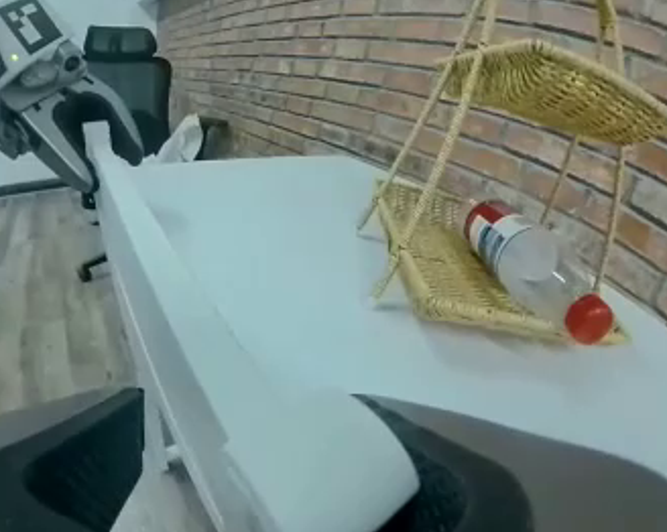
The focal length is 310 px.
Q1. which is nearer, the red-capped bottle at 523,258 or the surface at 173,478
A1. The red-capped bottle at 523,258

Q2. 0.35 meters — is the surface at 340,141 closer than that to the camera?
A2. No

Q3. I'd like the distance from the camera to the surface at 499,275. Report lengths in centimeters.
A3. 29.4 centimeters

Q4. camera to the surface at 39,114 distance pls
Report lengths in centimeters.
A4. 16.9 centimeters

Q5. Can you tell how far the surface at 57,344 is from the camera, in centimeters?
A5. 81.4 centimeters

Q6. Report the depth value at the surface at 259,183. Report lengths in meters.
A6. 0.492 meters

